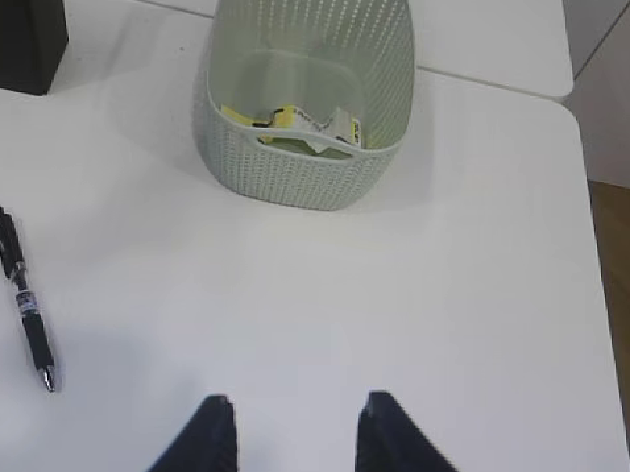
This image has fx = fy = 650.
The off-center distance of the pen at x=3, y=230 from the gripper centerline is 0.20 meters left.
